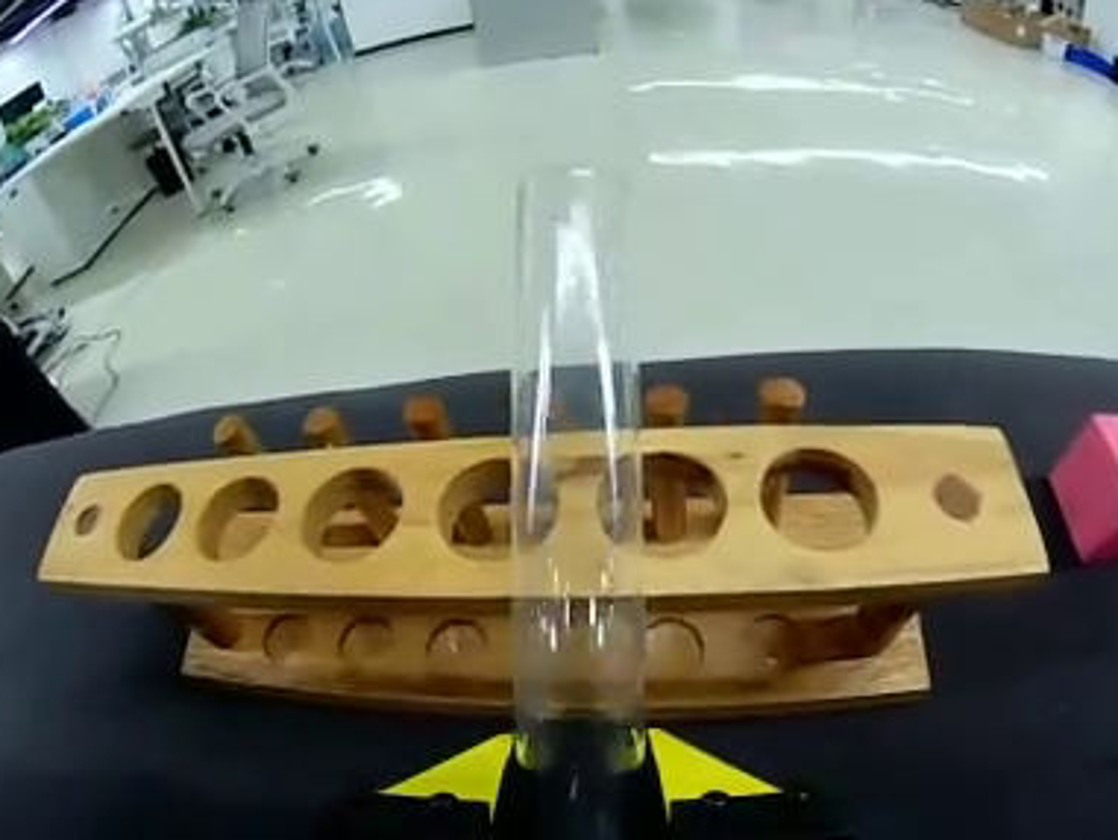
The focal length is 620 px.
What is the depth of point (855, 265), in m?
1.577
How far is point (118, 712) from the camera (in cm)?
17.7
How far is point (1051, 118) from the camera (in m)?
2.396
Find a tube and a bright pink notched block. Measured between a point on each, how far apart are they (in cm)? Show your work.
Tube: at (573, 371), depth ≈ 9.6 cm
Bright pink notched block: at (1116, 489), depth ≈ 15.7 cm
Offset in the image plane ≈ 18.1 cm
Depth offset = 15.7 − 9.6 = 6.1 cm
Distance = √(offset in the image plane² + depth offset²) = √(18.1² + 6.1²) = 19.1 cm
